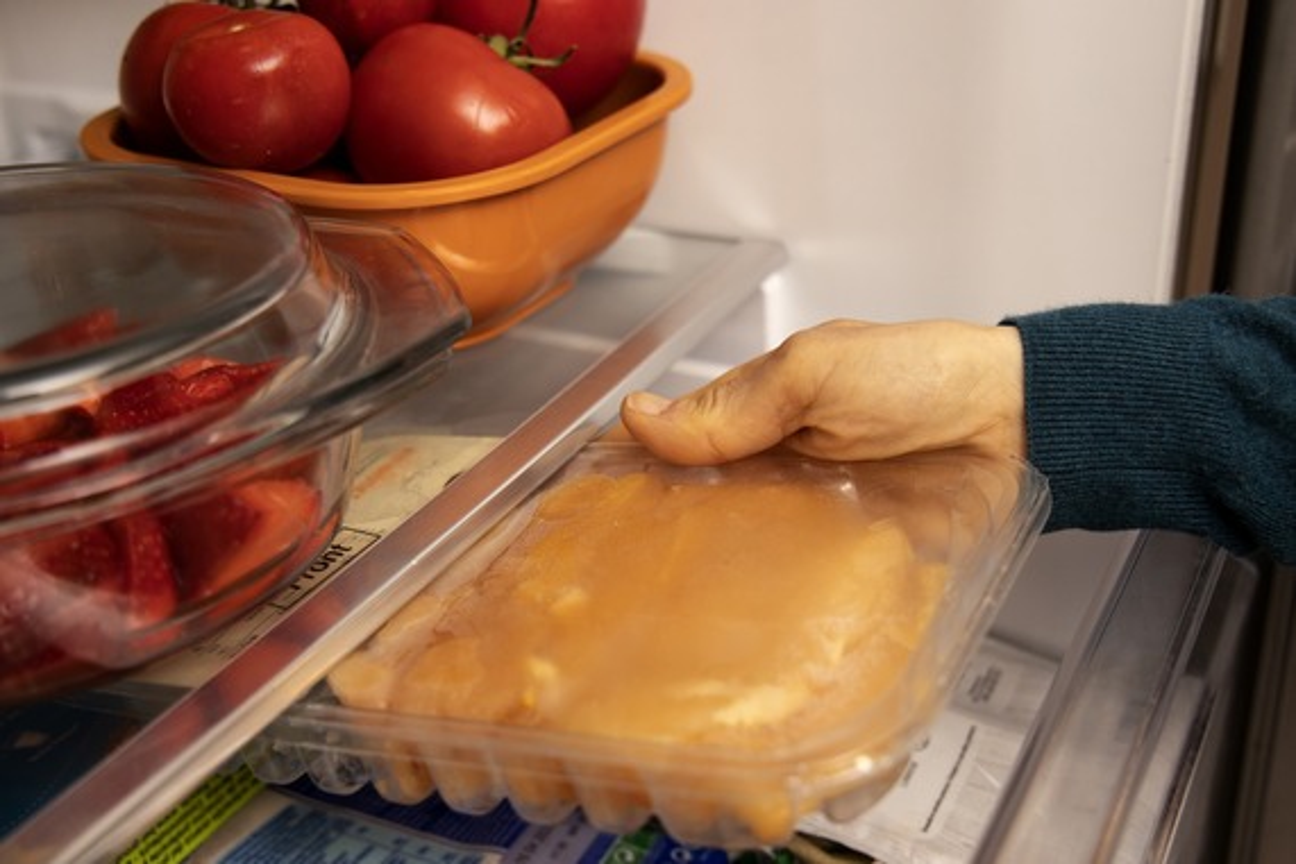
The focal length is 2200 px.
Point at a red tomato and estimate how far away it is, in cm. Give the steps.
Location: (445, 107)
Opposite edges: (352, 107), (566, 114)
Apparent size = sqrt((566 - 352)**2 + (114 - 107)**2) = 214 px
Real size ~ 6.7 cm
Distance from the camera = focal length * real size / apparent size = 2200 * 6.7 / 214 = 68.9 cm
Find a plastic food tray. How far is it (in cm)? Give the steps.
Location: (682, 647)
Opposite edges: (246, 756), (1029, 545)
Apparent size = sqrt((1029 - 246)**2 + (756 - 545)**2) = 811 px
Real size ~ 20.6 cm
Distance from the camera = focal length * real size / apparent size = 2200 * 20.6 / 811 = 55.9 cm
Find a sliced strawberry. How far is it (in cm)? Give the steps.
Location: (178, 395)
Opposite edges: (98, 416), (278, 366)
Apparent size = sqrt((278 - 98)**2 + (416 - 366)**2) = 187 px
Real size ~ 4.6 cm
Distance from the camera = focal length * real size / apparent size = 2200 * 4.6 / 187 = 54.1 cm
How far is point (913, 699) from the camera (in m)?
0.53
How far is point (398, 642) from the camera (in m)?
0.58
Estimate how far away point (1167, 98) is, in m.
0.72
